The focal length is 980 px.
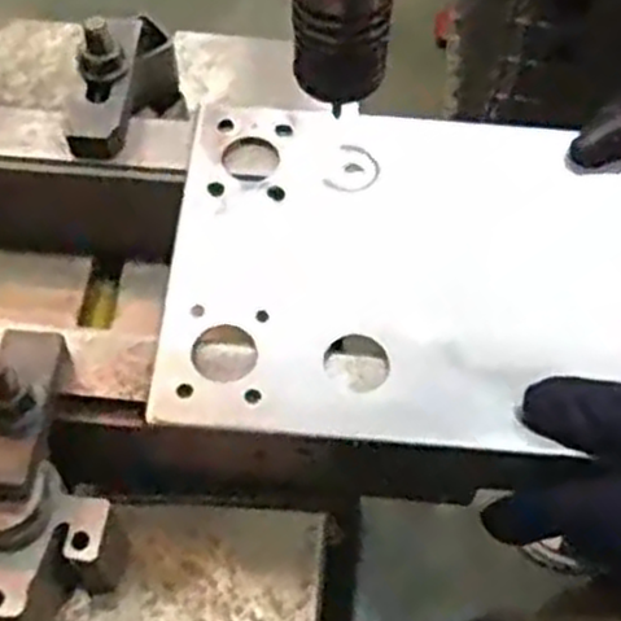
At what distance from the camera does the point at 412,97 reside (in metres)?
1.83

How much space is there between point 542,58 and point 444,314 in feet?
1.62

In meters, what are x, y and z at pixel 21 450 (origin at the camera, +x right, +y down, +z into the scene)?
(-0.132, 0.064, 0.446)

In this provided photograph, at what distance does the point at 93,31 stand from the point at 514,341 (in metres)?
0.28

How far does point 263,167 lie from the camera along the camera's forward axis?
21.43 inches

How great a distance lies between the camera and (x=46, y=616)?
50.2 cm

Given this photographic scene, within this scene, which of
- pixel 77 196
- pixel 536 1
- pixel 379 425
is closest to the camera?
pixel 379 425

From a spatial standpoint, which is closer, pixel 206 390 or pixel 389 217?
pixel 206 390

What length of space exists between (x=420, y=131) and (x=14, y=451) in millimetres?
285

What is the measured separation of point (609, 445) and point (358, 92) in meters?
0.21

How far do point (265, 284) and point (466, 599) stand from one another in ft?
2.86

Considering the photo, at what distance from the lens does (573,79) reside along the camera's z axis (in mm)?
917

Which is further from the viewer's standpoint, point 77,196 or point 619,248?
point 77,196

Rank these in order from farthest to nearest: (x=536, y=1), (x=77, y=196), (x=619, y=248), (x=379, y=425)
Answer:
(x=536, y=1), (x=77, y=196), (x=619, y=248), (x=379, y=425)

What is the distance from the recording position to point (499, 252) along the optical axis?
517mm

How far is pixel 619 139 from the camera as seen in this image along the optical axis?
0.55m

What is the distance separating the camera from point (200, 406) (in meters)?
0.47

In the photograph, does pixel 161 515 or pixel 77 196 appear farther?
pixel 77 196

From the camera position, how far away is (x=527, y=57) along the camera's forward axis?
2.975ft

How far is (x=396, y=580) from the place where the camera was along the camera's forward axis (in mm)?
1260

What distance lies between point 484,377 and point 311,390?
0.09 m

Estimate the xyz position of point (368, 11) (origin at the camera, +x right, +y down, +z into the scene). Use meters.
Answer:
(0.019, -0.099, 0.320)

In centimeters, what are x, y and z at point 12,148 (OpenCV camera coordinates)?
(-17.1, -9.3, 56.1)
